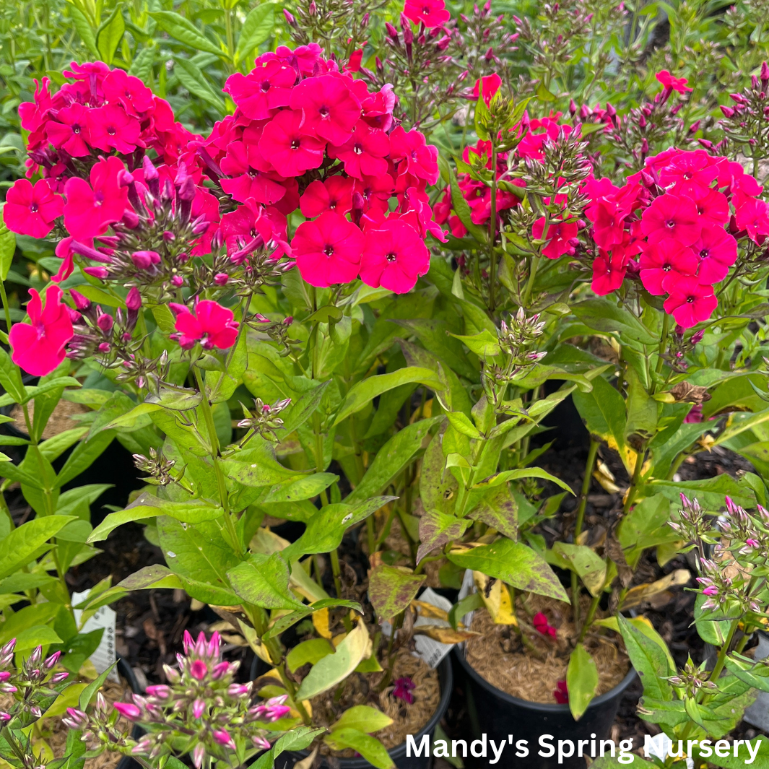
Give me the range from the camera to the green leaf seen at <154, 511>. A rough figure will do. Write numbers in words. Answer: Eighty-eight centimetres.
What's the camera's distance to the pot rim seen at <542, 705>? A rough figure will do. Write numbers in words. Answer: One hundred sixteen centimetres.
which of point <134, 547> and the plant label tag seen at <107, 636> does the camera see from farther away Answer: Point <134, 547>.
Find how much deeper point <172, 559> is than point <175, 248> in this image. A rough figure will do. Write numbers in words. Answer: Seventeen centimetres.
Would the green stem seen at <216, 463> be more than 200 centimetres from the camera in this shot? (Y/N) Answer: N.
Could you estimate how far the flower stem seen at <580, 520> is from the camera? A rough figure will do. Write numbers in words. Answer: One hundred twenty-seven centimetres.
